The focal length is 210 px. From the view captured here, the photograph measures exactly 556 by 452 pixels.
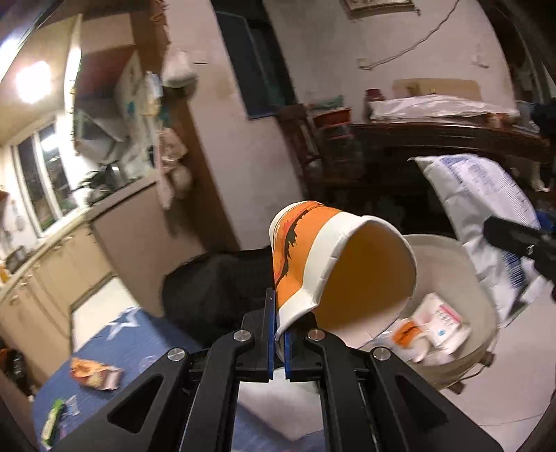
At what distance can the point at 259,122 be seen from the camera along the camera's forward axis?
3.641 feet

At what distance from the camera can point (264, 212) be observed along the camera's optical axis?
3.954 feet

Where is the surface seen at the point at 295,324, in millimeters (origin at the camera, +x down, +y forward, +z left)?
(37, 83, -7)

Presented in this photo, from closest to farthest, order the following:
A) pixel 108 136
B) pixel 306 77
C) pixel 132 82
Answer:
pixel 132 82 < pixel 108 136 < pixel 306 77

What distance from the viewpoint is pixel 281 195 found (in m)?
1.320

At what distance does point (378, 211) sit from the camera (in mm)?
1496

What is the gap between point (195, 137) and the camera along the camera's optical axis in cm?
80.6

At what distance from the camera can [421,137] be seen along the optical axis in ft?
1.553

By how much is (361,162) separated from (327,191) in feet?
1.225

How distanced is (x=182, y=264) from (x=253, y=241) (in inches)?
15.69

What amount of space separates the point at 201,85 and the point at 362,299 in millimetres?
1073

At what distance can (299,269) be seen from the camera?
90 millimetres

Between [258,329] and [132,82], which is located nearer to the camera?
[258,329]

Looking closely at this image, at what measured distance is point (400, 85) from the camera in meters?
1.101

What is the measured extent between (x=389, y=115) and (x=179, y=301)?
1357mm

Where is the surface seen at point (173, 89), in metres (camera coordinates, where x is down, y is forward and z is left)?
(-0.628, 0.669, 0.444)

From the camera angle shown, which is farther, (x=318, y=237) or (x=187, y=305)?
(x=187, y=305)

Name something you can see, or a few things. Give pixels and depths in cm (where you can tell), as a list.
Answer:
- snack wrapper (94, 374)
- blue table (115, 341): 33.6 cm
- pale trash bucket (481, 313)
- orange-and-white paper cup (334, 264)
